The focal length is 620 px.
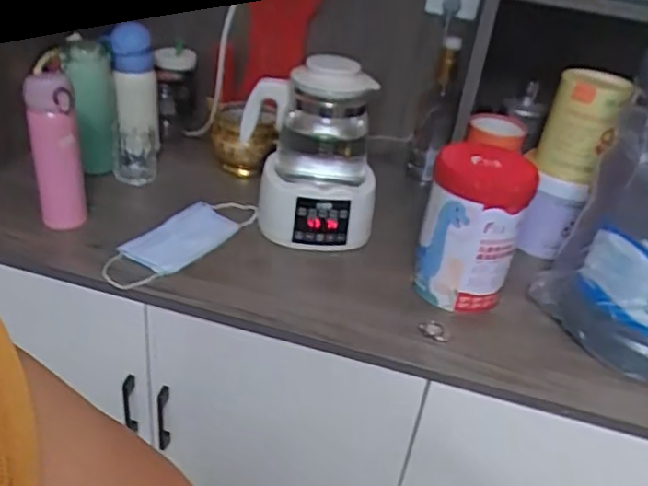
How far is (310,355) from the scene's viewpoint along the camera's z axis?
0.780m

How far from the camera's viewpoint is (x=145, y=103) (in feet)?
3.355

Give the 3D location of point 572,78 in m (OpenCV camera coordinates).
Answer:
(0.367, -0.243, 0.916)

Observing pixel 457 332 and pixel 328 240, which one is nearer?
pixel 457 332

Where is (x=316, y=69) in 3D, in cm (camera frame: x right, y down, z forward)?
(-1.1, -23.4, 83.4)

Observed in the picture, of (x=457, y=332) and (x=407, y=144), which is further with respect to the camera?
(x=407, y=144)

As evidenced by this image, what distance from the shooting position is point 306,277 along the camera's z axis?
34.04 inches

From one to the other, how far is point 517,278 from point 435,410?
0.946 feet

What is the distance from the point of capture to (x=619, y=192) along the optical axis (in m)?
0.743

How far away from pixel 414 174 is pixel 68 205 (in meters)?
0.610

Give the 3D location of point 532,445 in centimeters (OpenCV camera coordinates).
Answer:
(25.5, 24.8, 75.9)

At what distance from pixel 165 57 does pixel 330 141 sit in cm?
43.5

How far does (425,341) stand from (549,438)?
184 millimetres

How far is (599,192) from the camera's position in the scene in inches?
31.57

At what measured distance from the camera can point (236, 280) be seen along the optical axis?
0.834 metres

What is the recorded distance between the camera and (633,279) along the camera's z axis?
708mm

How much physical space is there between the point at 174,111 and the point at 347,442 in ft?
2.267

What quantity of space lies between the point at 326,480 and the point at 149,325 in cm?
34.1

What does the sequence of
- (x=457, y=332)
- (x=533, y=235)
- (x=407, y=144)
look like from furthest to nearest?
(x=407, y=144), (x=533, y=235), (x=457, y=332)

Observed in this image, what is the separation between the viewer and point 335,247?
3.029 ft

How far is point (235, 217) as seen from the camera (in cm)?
100.0

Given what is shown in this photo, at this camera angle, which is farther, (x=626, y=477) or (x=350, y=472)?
(x=350, y=472)

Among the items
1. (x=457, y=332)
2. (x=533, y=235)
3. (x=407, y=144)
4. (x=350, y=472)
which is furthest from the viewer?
(x=407, y=144)
